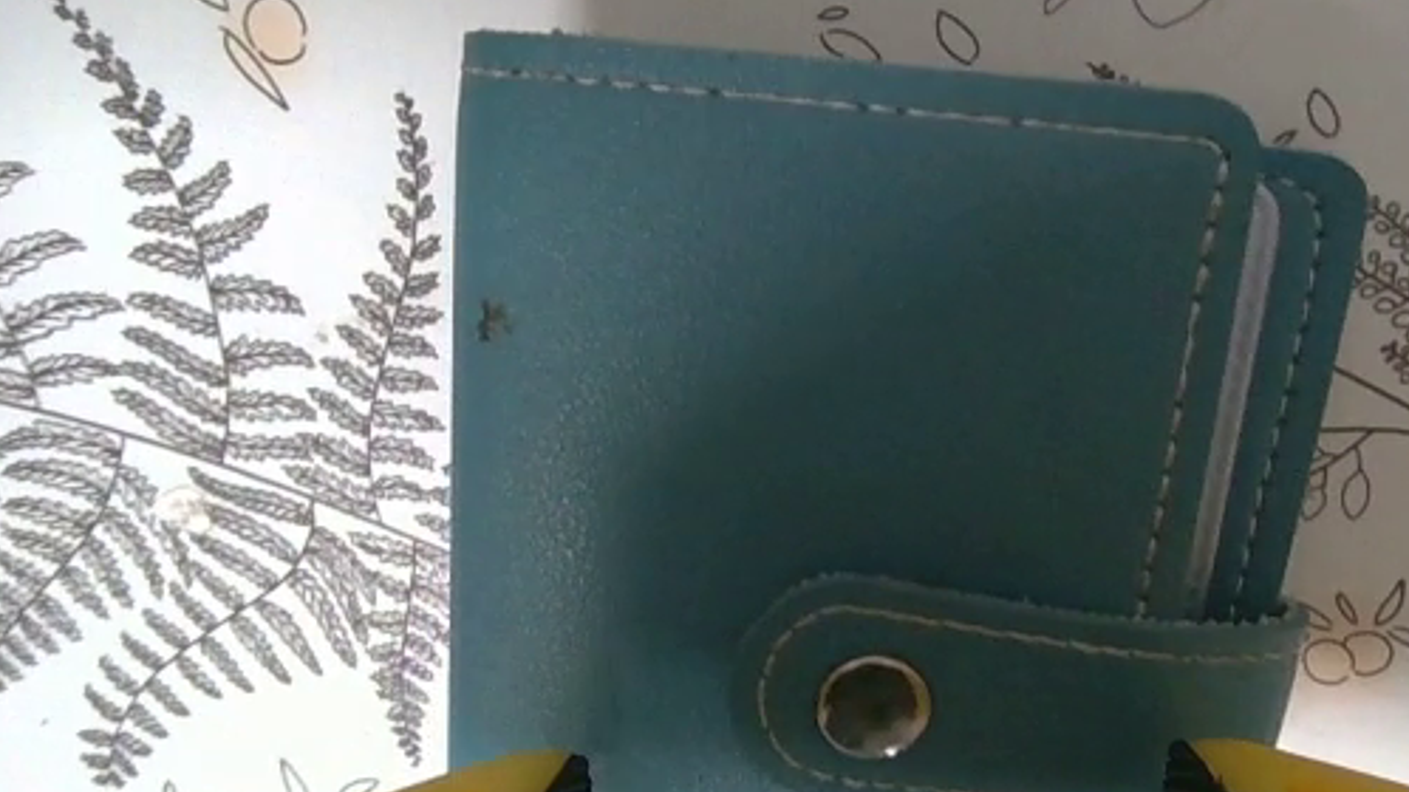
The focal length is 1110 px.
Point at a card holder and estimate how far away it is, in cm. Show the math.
Location: (858, 434)
Edges: (455, 535), (1303, 611)
Apparent size = sqrt((1303 - 455)^2 + (611 - 535)^2) = 851 px
Actual size: about 7.7 cm
Distance = focal length * actual size / apparent size = 1110 * 7.7 / 851 = 10.0 cm
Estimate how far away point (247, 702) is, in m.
0.14
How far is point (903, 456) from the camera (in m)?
0.09
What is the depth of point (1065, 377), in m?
0.09
